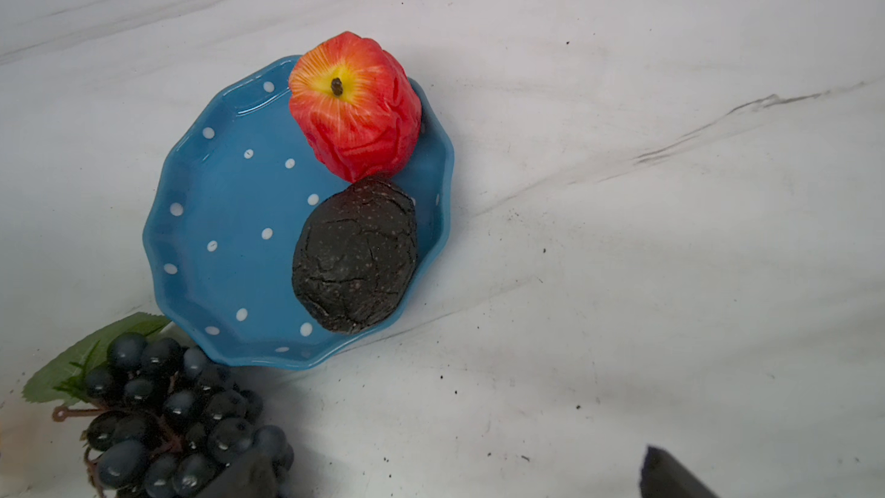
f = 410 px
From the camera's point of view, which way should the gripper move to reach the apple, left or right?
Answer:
left
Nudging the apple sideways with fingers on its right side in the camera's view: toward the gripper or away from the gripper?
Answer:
away from the gripper
